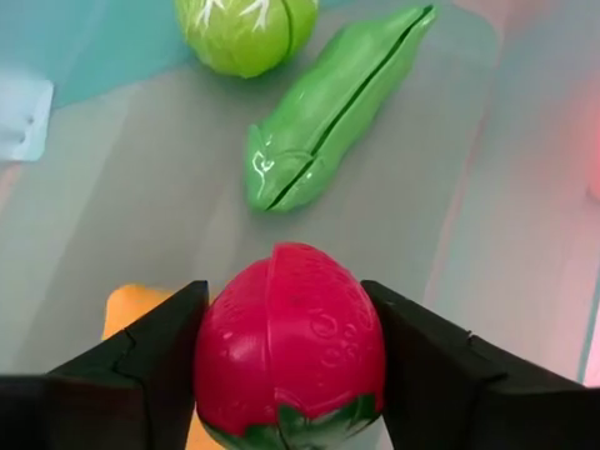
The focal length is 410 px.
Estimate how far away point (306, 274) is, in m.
0.088
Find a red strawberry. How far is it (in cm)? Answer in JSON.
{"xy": [290, 363], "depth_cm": 7.4}
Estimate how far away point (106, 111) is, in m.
0.164
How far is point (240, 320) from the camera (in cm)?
8.2
